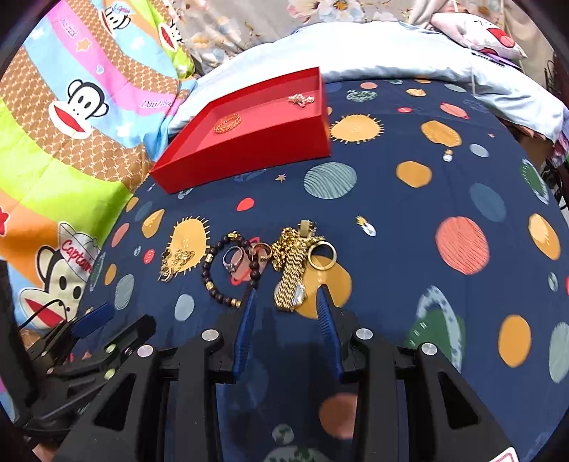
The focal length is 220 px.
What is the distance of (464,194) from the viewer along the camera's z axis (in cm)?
14.2

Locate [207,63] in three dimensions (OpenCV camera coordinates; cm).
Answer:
(-43.6, -98.1, 87.8)

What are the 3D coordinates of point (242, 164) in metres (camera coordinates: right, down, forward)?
(-0.050, -0.085, 0.238)

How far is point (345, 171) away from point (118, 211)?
1.412ft

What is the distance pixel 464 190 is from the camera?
0.144 m

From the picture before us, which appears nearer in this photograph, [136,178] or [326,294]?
[326,294]

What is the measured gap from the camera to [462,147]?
16.9 centimetres

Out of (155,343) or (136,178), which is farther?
(136,178)

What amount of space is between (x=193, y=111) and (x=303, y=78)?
0.282 m

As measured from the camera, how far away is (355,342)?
0.244ft

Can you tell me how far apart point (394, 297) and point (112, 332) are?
0.965 feet

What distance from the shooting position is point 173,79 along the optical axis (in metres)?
0.560

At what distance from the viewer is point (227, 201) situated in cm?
23.3

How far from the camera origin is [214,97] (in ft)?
1.442

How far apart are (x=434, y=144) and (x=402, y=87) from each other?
19.5 centimetres

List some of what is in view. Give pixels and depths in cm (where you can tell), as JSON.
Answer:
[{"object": "gold ring", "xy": [322, 254]}, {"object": "gold bracelet", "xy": [228, 123]}, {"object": "red box", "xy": [249, 149], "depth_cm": 21.8}, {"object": "colourful monkey-print blanket", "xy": [71, 107]}, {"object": "dark bead bracelet", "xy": [228, 274]}, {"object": "pale blue pillow", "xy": [427, 60]}]

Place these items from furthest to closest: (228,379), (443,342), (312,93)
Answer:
(312,93) → (443,342) → (228,379)

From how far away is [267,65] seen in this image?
483 mm
